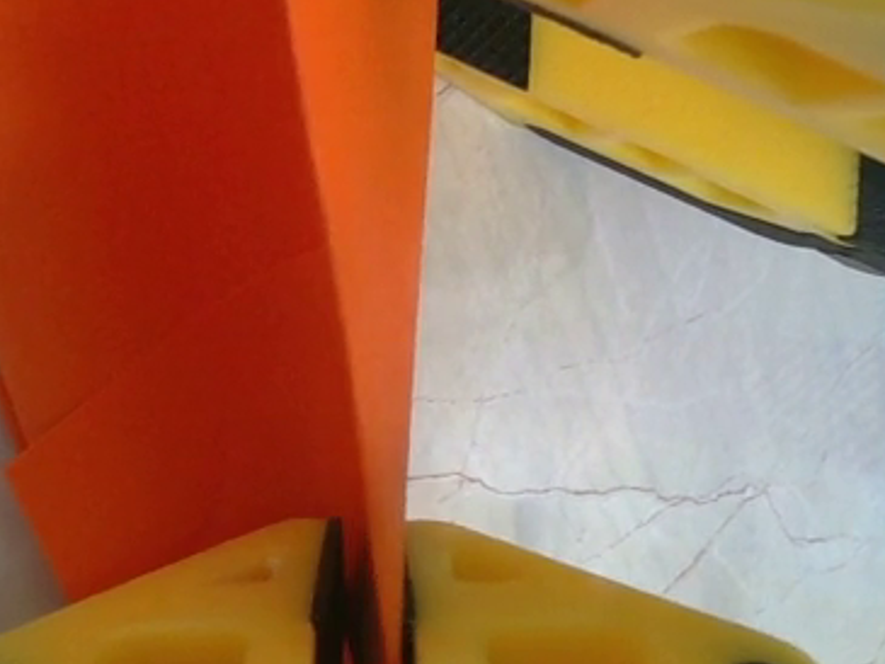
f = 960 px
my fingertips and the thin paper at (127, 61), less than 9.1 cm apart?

Yes

